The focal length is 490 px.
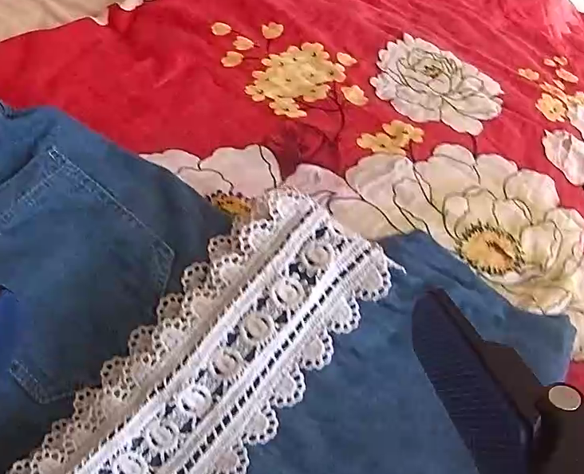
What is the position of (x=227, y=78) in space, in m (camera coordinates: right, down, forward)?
(-0.047, -0.120, 0.354)

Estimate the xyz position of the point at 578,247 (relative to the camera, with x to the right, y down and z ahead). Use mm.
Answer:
(189, 14, 284)

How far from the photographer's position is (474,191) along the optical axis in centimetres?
30.1

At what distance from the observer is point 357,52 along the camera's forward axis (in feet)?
1.258

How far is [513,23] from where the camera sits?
0.484 meters

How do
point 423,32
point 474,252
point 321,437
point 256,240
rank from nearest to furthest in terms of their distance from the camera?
point 321,437 → point 256,240 → point 474,252 → point 423,32

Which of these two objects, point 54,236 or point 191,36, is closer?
point 54,236

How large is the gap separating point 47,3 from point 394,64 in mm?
370

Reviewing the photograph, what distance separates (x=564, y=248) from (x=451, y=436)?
159 mm

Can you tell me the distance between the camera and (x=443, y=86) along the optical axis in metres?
0.364

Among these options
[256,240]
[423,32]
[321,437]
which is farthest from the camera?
[423,32]

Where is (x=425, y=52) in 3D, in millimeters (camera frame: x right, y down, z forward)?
(118, -152, 385)

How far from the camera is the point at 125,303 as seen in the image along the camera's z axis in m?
0.220

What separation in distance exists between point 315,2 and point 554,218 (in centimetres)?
28.7

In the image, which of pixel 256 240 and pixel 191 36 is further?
pixel 191 36

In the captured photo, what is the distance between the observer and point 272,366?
0.196 meters

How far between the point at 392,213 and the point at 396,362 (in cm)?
10.5

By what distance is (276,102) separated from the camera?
1.120 feet

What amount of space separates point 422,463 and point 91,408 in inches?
5.39

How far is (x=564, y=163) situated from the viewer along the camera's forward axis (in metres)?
0.325

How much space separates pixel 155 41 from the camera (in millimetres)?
377

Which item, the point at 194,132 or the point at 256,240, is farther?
the point at 194,132

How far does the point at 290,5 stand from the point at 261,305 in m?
0.319
